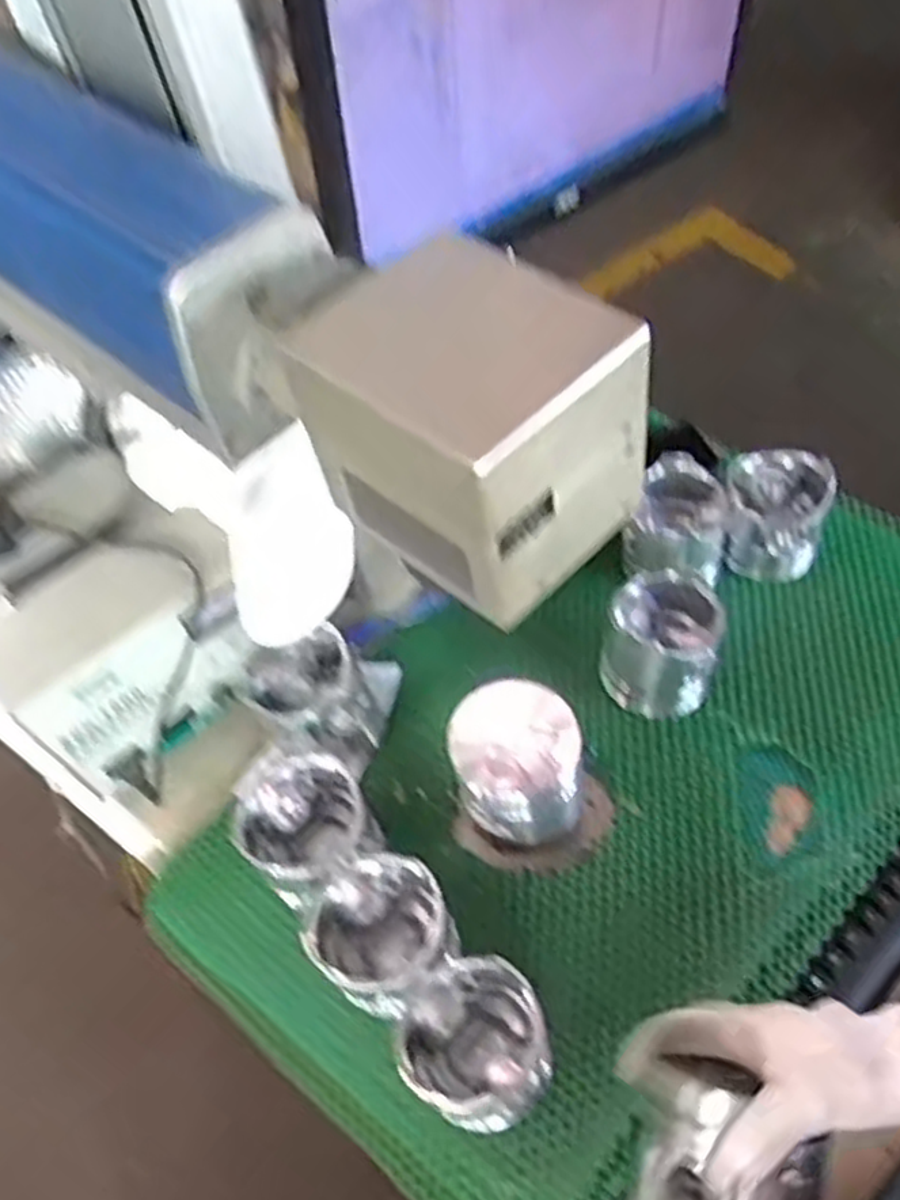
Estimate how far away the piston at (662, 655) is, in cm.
74.7
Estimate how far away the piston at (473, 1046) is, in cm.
59.1
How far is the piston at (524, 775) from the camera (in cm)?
66.4
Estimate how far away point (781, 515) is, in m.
0.785
